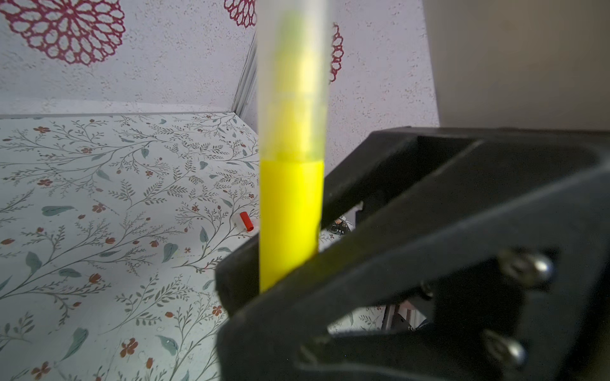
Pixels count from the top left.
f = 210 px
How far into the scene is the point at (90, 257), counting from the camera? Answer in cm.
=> ~28.6 centimetres
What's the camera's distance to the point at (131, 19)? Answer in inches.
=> ~17.4 inches
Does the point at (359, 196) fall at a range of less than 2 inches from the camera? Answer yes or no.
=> no
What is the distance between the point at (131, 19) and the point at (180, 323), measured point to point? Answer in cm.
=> ~59.2 centimetres
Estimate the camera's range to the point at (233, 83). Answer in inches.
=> ~29.4 inches
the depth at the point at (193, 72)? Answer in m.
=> ~0.614 metres
